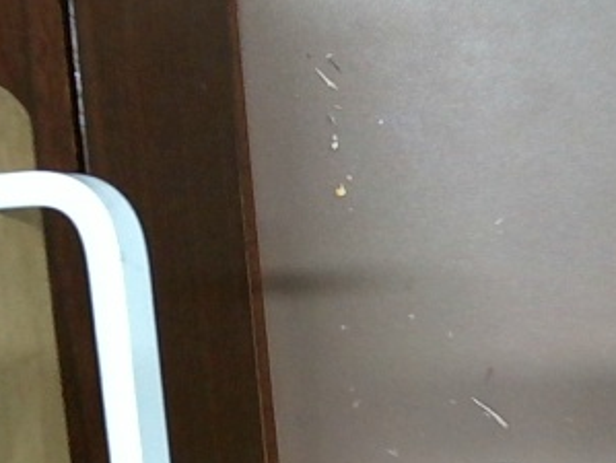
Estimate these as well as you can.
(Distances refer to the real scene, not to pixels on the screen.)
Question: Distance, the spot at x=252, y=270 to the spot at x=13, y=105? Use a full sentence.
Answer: The vector from the spot at x=252, y=270 to the spot at x=13, y=105 has a length of 14.9 centimetres.

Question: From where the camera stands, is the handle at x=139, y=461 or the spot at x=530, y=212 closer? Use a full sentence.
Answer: The nearer to the camera, of the handle at x=139, y=461 and the spot at x=530, y=212, is the handle at x=139, y=461.

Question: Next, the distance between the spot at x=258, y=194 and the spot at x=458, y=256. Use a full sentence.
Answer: The spot at x=458, y=256 lies at a distance from the spot at x=258, y=194 of about 8.4 centimetres.

